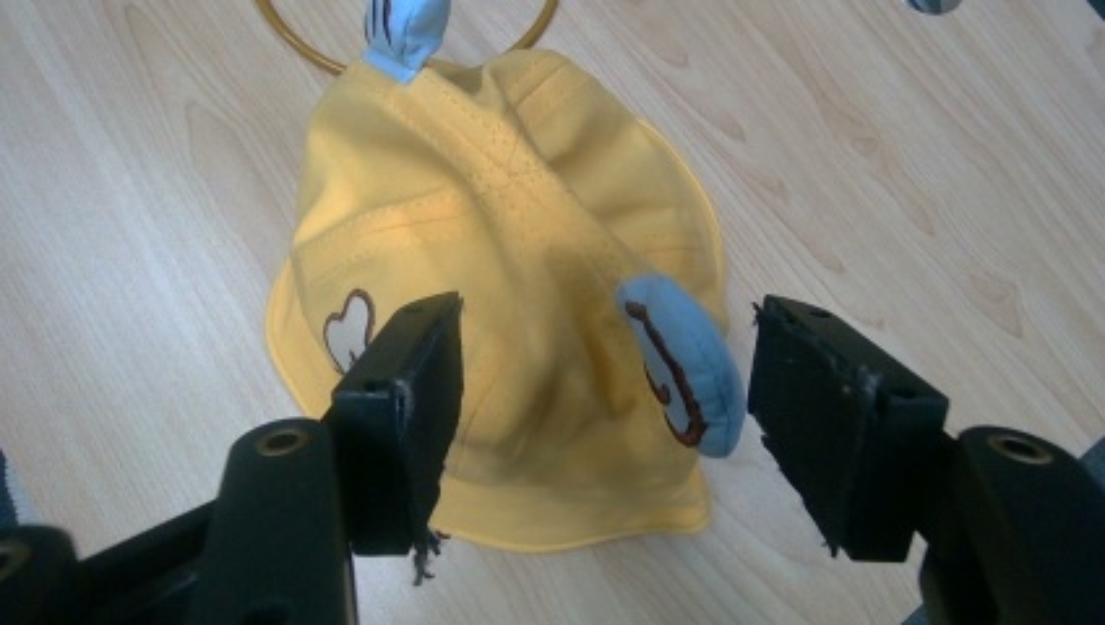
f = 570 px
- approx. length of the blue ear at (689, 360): 1.6 in
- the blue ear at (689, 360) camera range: 4.4 in
